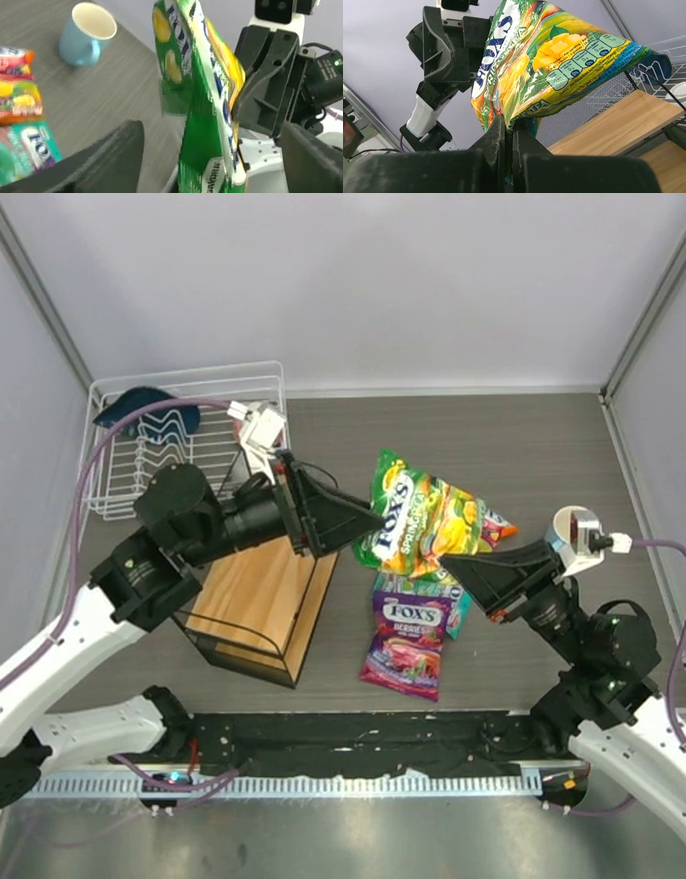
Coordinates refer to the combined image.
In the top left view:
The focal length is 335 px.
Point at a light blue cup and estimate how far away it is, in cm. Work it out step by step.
Pixel: (89, 32)
Edge pixels: (72, 65), (101, 7)
Apparent size = √((101 − 72)² + (65 − 7)²) = 65 px
Physical size ≈ 12.0 cm
Distance = focal length × physical size / apparent size = 335 × 12.0 / 65 = 61.8 cm
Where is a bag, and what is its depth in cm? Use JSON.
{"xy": [197, 102], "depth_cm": 14.2}
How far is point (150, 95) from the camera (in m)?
0.722
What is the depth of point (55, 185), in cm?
7.6
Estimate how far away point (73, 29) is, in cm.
56.9
